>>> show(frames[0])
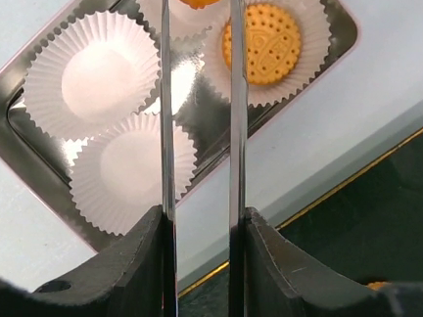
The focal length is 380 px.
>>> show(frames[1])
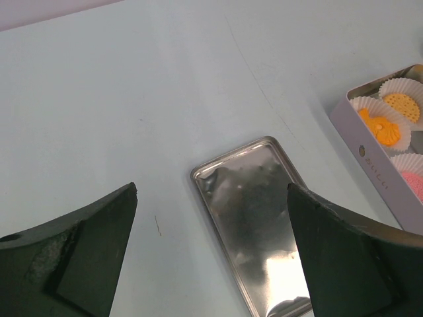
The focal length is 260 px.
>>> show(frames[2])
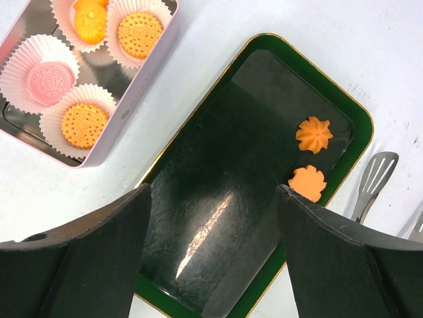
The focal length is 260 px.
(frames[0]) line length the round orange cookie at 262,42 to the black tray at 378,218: 14.3 cm
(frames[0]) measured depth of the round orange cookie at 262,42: 23.3 cm
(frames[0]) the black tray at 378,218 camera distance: 26.4 cm
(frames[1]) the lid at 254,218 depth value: 29.9 cm
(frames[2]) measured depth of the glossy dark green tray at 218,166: 29.5 cm
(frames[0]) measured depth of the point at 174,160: 23.1 cm
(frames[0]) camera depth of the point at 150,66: 23.0 cm
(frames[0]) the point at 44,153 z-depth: 24.4 cm
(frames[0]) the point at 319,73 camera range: 22.1 cm
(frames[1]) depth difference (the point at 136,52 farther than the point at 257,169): 7.5 cm
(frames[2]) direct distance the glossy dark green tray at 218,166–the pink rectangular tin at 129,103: 11.6 cm
